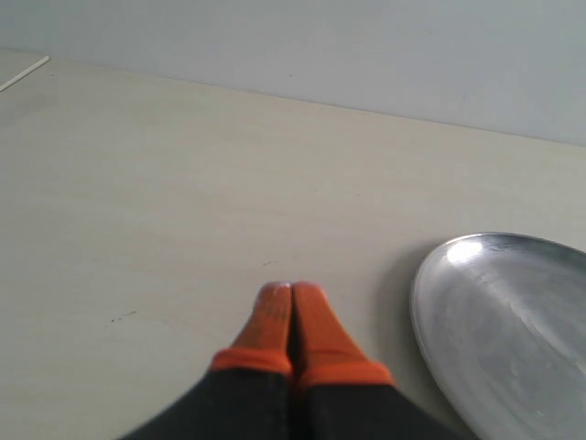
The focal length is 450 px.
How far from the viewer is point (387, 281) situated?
383mm

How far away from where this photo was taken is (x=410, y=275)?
0.39 m

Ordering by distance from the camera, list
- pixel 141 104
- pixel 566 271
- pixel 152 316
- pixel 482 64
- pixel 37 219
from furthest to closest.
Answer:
pixel 482 64 → pixel 141 104 → pixel 566 271 → pixel 37 219 → pixel 152 316

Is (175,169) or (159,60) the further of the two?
(159,60)

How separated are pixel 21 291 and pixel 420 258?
12.70 inches

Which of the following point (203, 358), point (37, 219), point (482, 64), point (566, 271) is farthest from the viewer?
point (482, 64)

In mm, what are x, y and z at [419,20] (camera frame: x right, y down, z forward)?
(166, -232, 590)

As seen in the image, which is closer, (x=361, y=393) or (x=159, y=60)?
(x=361, y=393)

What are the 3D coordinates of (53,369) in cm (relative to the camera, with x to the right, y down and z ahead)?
(-14.5, 10.4, 27.8)

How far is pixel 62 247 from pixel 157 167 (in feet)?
0.45

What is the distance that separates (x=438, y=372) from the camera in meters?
0.31

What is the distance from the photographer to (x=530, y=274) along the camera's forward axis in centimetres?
41.2

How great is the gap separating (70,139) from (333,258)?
31.1 centimetres

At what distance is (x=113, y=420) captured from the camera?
0.852 ft

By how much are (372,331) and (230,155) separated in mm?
260

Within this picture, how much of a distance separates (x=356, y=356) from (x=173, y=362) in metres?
0.24

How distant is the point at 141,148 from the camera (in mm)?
491

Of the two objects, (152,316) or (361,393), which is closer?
(361,393)

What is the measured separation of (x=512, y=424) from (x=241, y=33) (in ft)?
1.74

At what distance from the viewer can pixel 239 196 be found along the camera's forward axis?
17.67 inches

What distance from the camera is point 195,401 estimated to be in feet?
0.22

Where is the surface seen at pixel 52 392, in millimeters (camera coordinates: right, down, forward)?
(-140, 113, 267)

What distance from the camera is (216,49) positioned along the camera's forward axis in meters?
0.63
